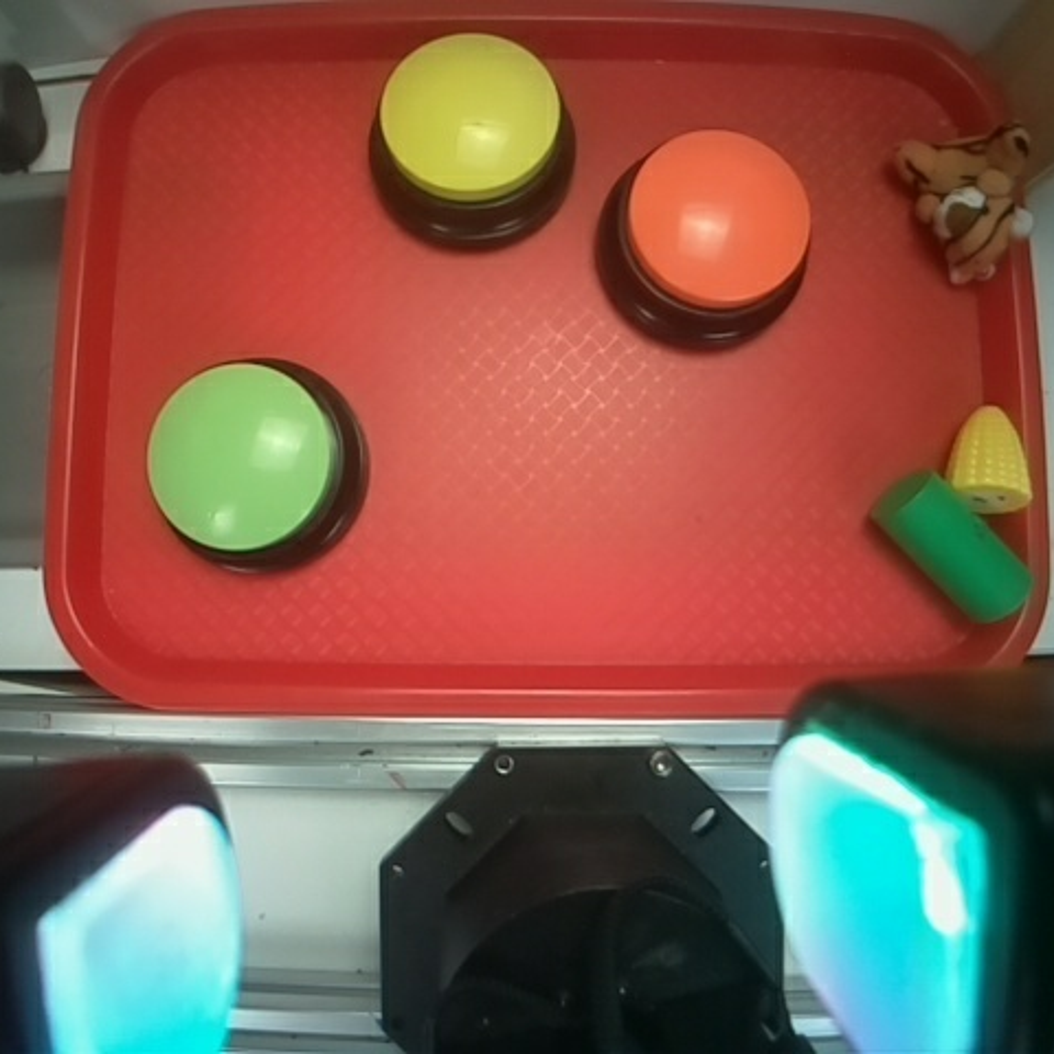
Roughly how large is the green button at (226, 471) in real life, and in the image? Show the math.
Actual span: about 6.8 cm
Edge pixels: (175, 523), (307, 391)
Span in the image = sqrt((307 - 175)^2 + (523 - 391)^2) = 187 px
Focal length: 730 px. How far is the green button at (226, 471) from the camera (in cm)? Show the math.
Distance = focal length * actual span / span in the image = 730 * 6.8 / 187 = 26.5 cm
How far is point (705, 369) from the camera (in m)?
0.300
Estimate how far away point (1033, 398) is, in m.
0.289
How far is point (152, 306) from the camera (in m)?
0.302
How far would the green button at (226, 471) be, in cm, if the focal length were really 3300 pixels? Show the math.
Distance = focal length * actual span / span in the image = 3300 * 6.8 / 187 = 120.0 cm
